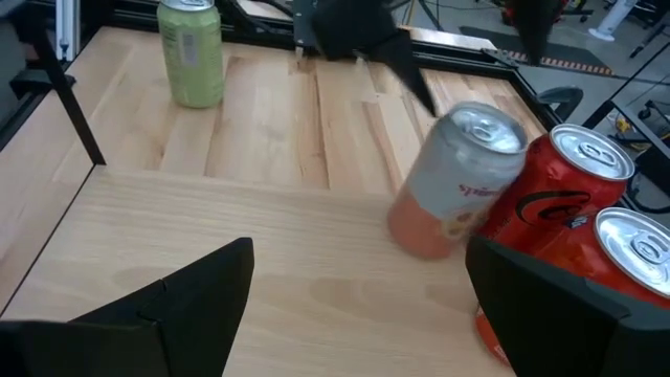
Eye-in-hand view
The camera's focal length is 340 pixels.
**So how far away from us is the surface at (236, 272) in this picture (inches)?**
3.6 inches

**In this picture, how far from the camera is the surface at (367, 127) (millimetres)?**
486 millimetres

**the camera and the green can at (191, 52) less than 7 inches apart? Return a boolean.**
False

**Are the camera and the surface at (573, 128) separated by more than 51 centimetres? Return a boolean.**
False

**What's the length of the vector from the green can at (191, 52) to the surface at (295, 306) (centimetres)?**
30.5 centimetres

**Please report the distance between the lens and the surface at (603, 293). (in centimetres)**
6.6 centimetres

